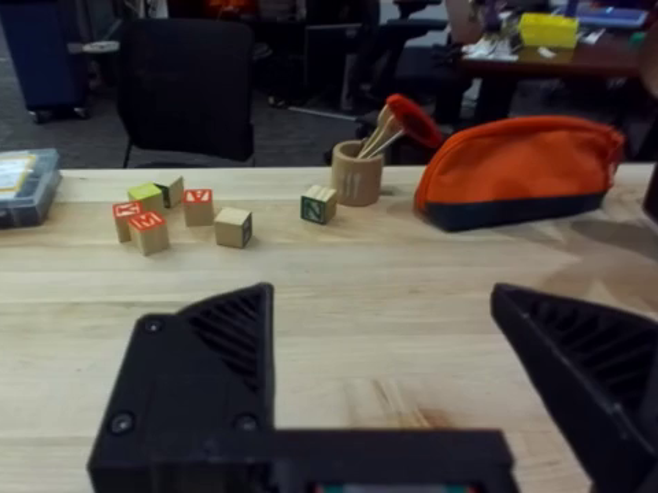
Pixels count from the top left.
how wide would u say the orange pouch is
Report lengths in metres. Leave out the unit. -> 0.113
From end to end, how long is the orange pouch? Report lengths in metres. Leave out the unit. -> 0.234
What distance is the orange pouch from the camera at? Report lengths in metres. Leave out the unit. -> 0.534
